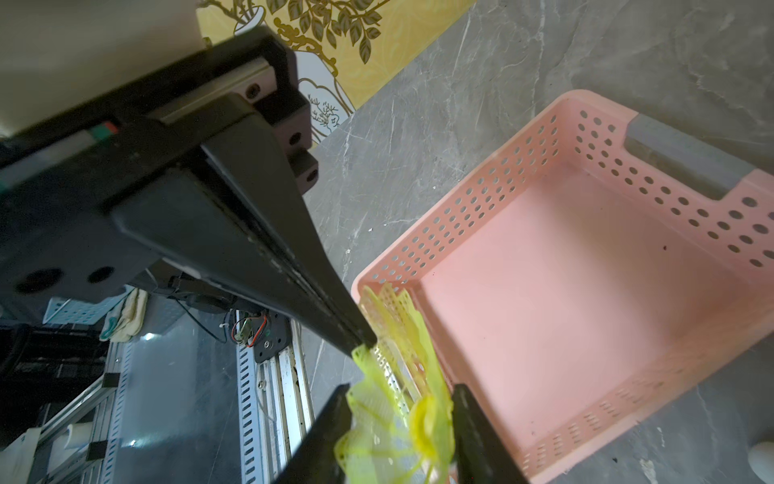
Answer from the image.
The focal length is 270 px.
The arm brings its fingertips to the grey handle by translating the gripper 22.3 centimetres right, 5.0 centimetres up and 14.4 centimetres forward.
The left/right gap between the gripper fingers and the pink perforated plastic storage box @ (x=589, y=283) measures 18.9 centimetres right.
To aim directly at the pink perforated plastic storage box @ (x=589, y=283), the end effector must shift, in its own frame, down.
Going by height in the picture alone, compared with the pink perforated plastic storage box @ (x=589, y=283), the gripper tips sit lower.
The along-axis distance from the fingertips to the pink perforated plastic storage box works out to 16.2 centimetres.
